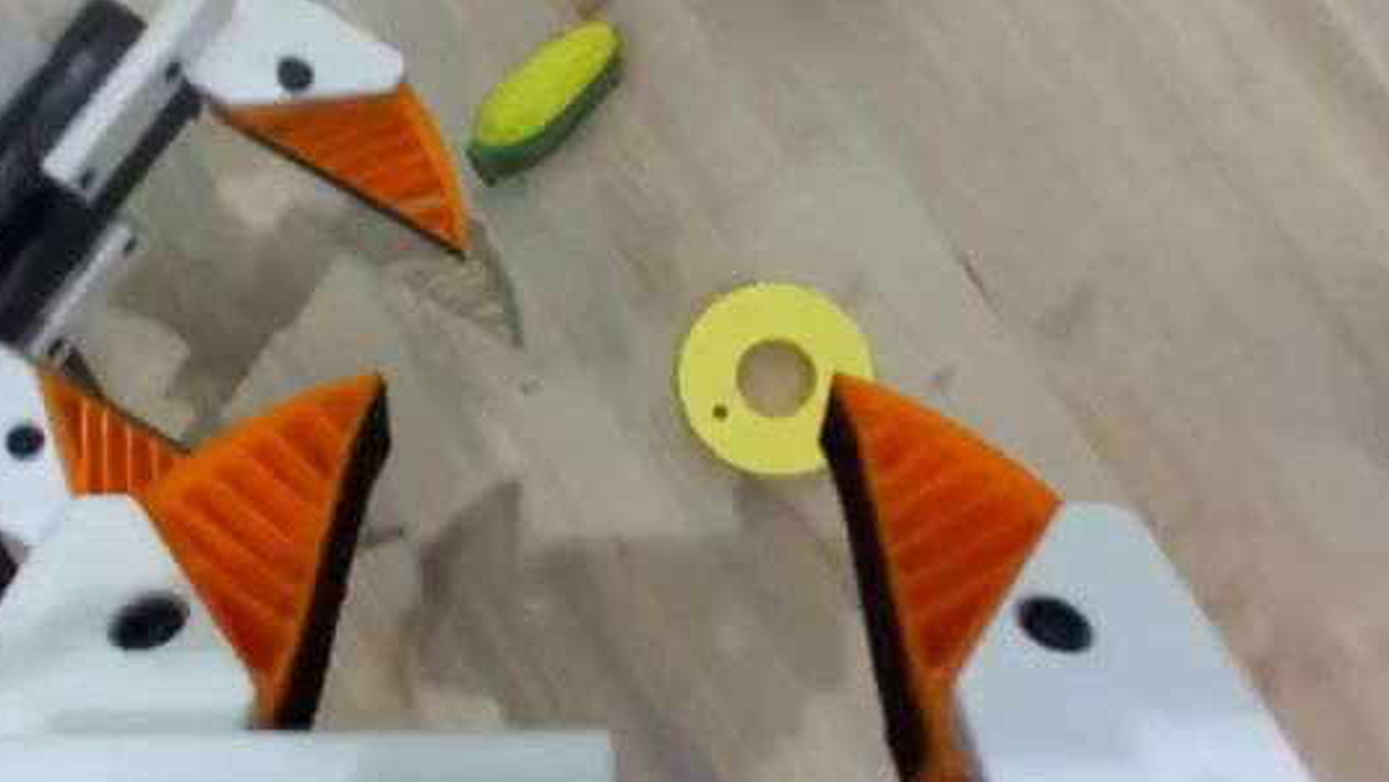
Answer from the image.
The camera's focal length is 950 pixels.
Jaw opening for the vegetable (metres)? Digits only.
0.039
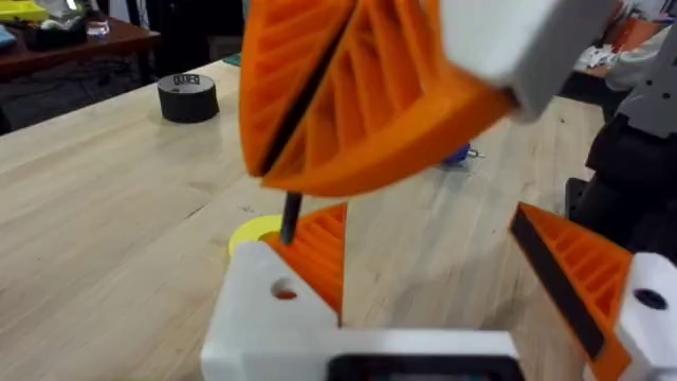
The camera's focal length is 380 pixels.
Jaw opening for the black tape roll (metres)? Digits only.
0.080
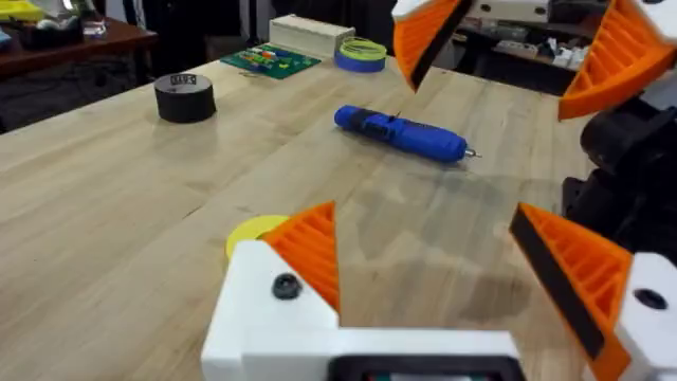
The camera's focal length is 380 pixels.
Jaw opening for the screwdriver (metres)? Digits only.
0.046
